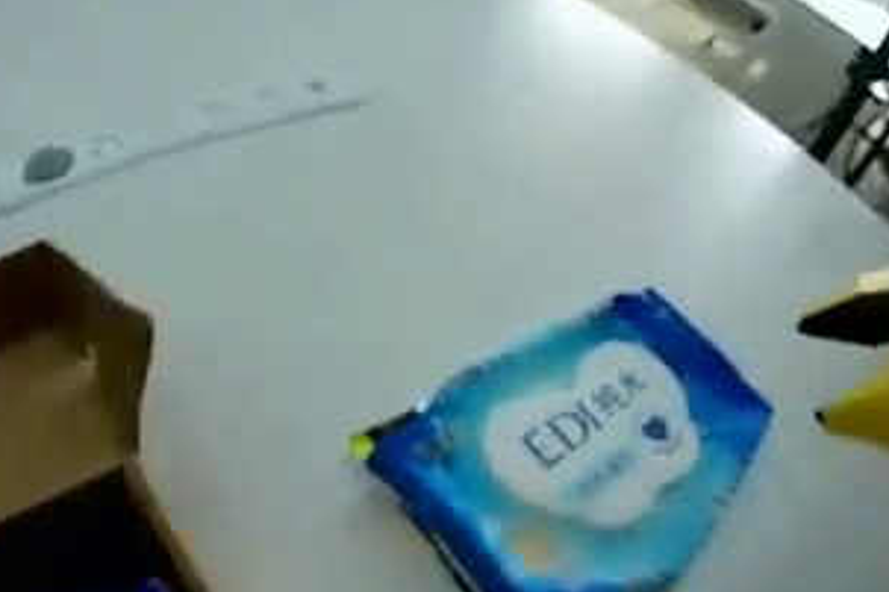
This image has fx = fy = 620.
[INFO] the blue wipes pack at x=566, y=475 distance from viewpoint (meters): 0.243
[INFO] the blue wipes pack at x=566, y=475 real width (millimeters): 119
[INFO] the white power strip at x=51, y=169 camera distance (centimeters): 32.5
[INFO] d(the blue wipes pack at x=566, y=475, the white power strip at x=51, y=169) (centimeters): 36.6
